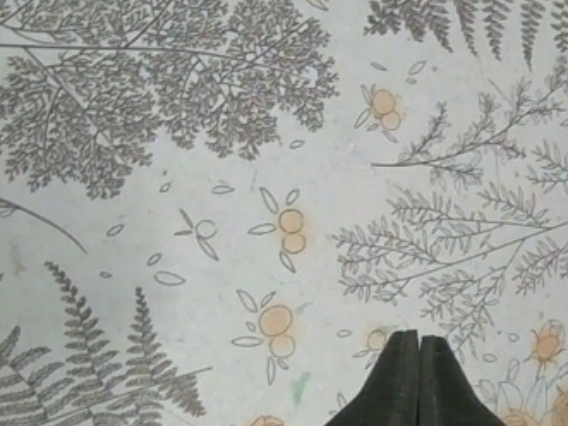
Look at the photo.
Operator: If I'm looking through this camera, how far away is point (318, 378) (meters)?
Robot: 0.28m
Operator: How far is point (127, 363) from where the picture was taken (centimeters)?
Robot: 26cm
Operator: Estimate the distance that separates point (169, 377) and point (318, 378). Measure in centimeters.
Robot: 5cm
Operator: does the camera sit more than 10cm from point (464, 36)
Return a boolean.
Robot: True
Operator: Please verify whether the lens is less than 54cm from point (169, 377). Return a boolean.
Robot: True
